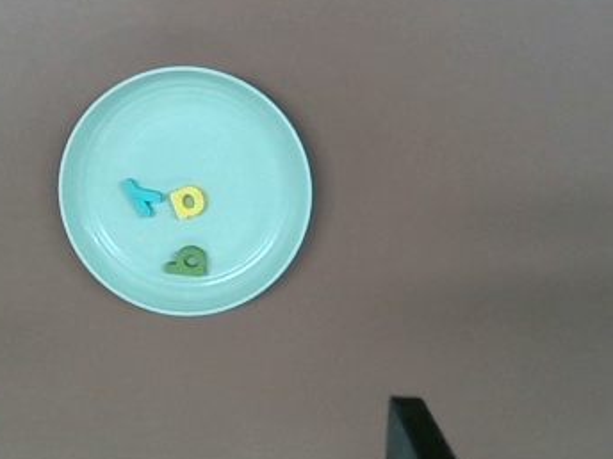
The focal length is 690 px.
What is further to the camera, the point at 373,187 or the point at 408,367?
the point at 408,367

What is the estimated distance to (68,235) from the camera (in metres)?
0.534

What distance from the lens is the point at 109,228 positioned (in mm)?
556

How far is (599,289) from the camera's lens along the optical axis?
58.7cm

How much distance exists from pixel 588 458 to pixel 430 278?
208 millimetres

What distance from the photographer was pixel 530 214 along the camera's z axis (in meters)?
0.570

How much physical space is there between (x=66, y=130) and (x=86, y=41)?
74mm

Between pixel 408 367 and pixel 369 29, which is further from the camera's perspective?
pixel 408 367

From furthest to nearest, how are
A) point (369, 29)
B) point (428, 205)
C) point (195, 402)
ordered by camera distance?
point (195, 402)
point (428, 205)
point (369, 29)

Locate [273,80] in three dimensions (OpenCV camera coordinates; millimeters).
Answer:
(-26, -117, 537)

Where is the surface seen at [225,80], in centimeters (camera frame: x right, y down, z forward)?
(-6.2, -11.3, 51.4)

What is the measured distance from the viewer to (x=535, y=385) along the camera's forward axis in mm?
607

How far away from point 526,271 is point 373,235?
0.416 ft

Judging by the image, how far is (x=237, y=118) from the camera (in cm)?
53.6

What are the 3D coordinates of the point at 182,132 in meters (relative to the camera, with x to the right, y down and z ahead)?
(-0.099, -0.077, 0.540)

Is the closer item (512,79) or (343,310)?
(512,79)

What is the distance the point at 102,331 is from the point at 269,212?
17.9 centimetres

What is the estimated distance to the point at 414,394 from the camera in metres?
0.606

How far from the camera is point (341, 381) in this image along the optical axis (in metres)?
0.602

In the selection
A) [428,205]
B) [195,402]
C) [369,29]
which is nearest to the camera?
[369,29]

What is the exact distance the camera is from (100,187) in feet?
1.790

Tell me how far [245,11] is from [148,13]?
7.6 centimetres

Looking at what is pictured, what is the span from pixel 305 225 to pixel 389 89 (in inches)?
4.91
